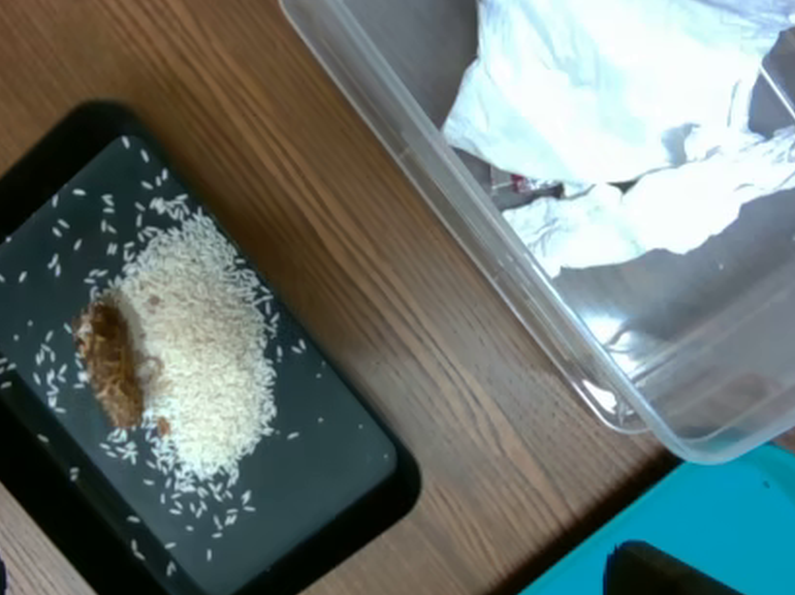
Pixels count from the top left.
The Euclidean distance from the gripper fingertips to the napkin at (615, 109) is 296 mm.
